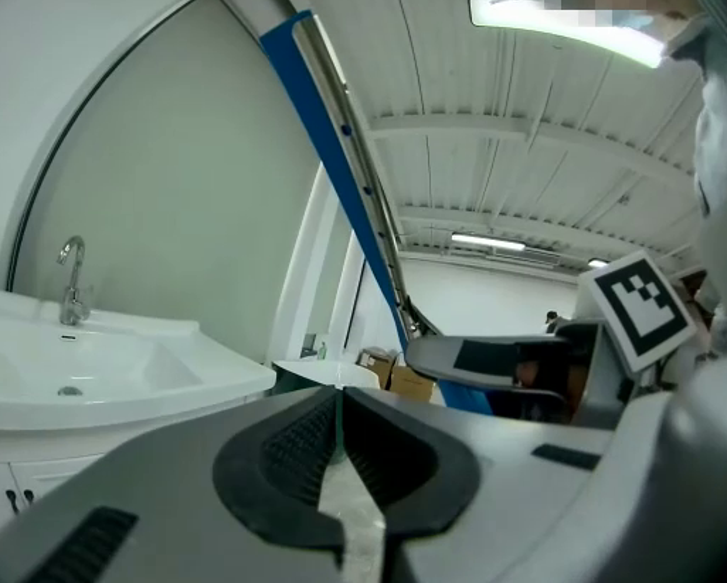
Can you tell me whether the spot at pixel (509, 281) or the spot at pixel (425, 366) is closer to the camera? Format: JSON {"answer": "spot at pixel (425, 366)"}
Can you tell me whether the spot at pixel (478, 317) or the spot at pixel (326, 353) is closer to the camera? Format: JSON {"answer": "spot at pixel (326, 353)"}
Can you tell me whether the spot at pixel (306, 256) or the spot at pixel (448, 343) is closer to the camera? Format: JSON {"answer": "spot at pixel (448, 343)"}
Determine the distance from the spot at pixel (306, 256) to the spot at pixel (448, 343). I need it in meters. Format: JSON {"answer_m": 1.65}
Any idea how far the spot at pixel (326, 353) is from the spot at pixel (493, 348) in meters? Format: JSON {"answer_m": 2.56}
